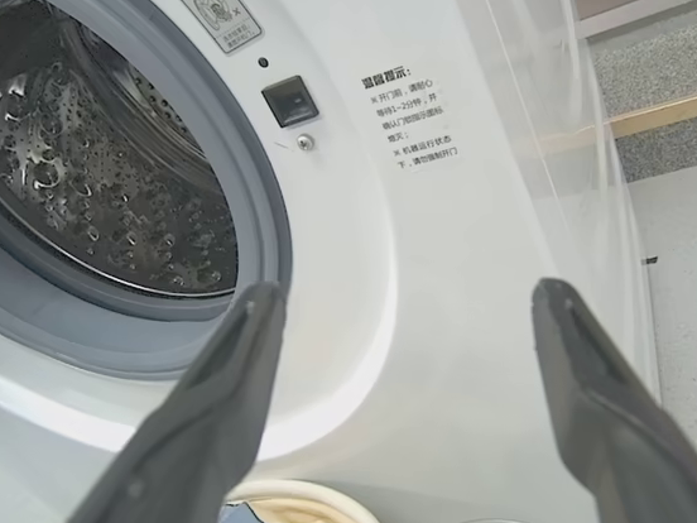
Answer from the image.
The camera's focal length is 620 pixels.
<question>Distance to the surface at <92, 292> exceeds distance to the surface at <514, 306> by how much?</question>
<answer>23.1 cm</answer>
<question>Distance of the surface at <691, 283> from camera < 100 cm?</question>
<answer>Yes</answer>
<question>Please give distance of the surface at <558, 375> from the surface at <173, 182>.</question>
<answer>75.3 cm</answer>
<question>What's the camera depth reading for the surface at <173, 182>?</question>
<answer>79.1 cm</answer>
